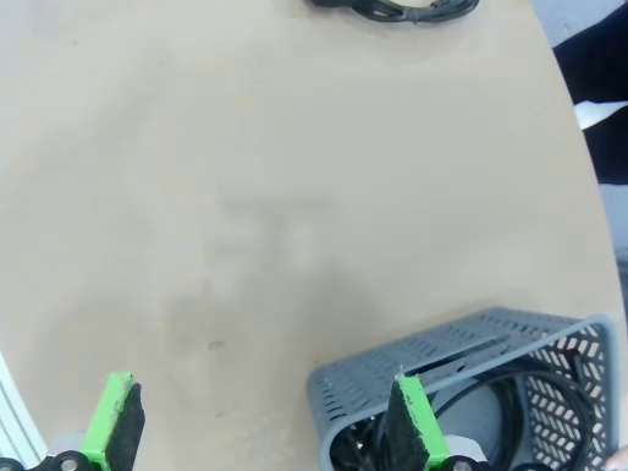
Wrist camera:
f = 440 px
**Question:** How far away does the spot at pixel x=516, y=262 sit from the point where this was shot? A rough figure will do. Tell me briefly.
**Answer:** The spot at pixel x=516, y=262 sits 38 cm from the camera.

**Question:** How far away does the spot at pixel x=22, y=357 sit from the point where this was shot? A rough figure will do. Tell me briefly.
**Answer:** The spot at pixel x=22, y=357 sits 32 cm from the camera.

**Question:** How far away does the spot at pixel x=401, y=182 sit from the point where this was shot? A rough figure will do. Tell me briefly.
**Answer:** The spot at pixel x=401, y=182 sits 37 cm from the camera.

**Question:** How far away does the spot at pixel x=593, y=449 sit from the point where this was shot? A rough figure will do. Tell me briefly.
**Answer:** The spot at pixel x=593, y=449 sits 29 cm from the camera.

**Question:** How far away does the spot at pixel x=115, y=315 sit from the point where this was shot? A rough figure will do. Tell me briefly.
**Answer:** The spot at pixel x=115, y=315 sits 33 cm from the camera.

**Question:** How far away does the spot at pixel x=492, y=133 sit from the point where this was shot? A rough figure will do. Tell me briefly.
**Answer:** The spot at pixel x=492, y=133 sits 38 cm from the camera.

